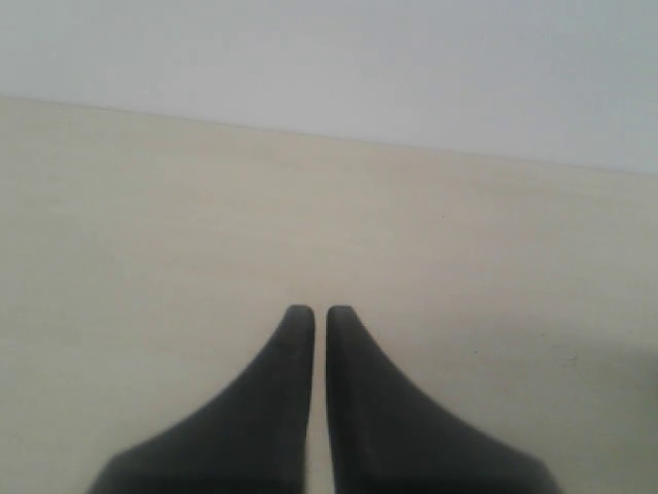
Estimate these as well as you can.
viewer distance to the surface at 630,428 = 34.0 cm
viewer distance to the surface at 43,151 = 58.7 cm
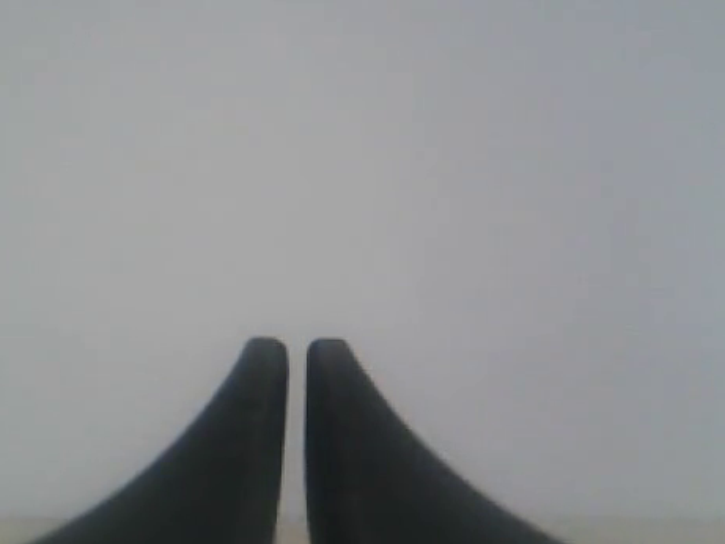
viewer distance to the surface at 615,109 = 53.4 cm
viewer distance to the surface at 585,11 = 51.0 cm
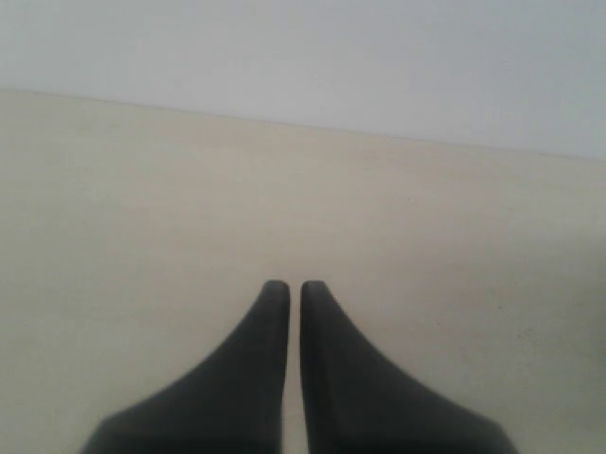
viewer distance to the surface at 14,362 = 31.6 cm
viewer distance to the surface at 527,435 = 30.7 cm
